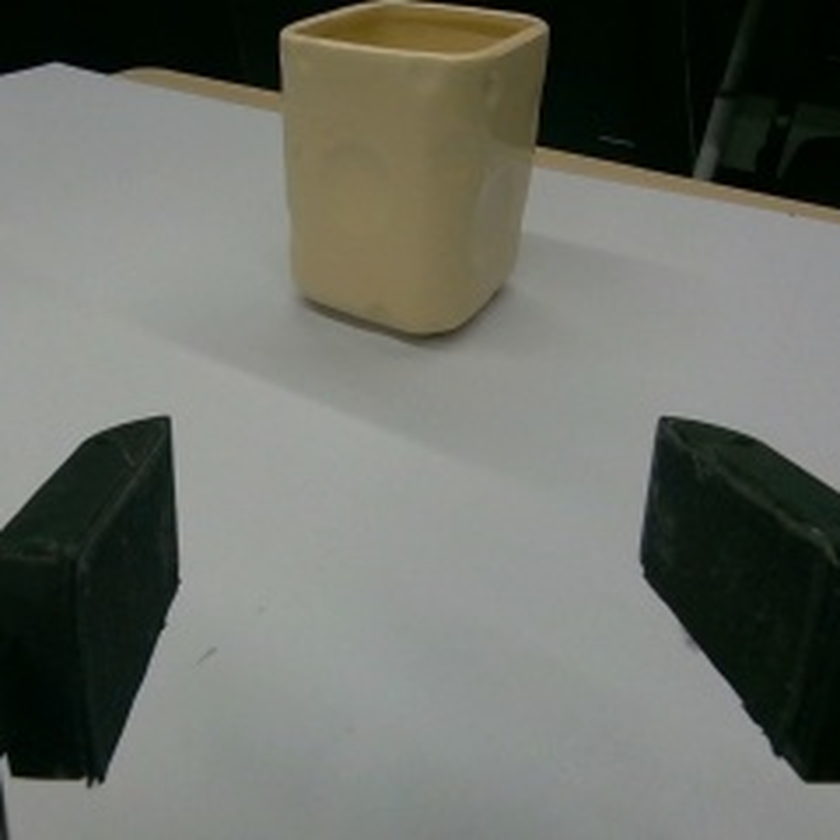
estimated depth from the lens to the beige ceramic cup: 26 cm
